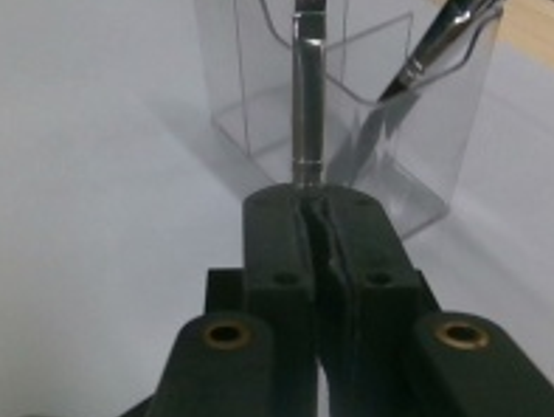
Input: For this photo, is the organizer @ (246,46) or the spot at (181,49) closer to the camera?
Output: the organizer @ (246,46)
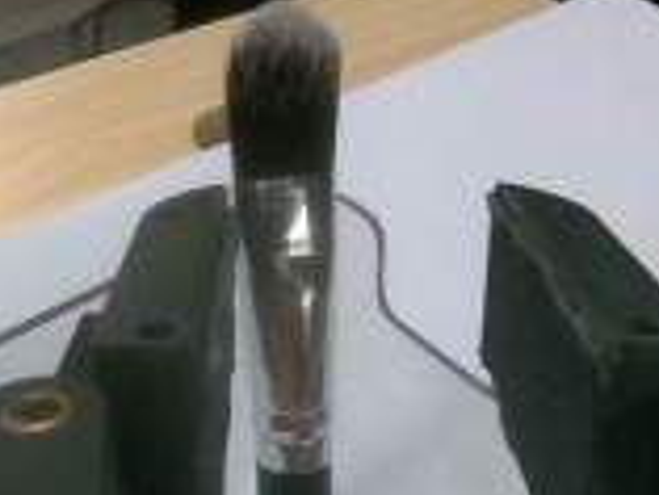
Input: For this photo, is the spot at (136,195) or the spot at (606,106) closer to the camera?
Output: the spot at (136,195)
